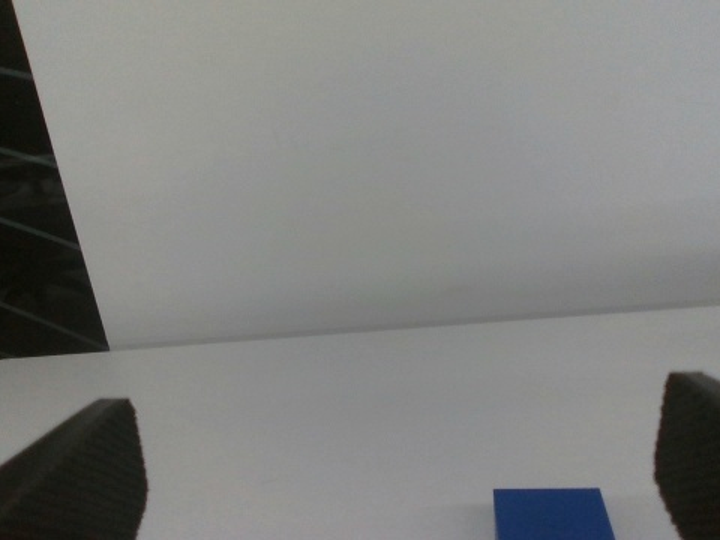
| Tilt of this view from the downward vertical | 68 deg |
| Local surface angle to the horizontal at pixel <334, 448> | 0 deg |
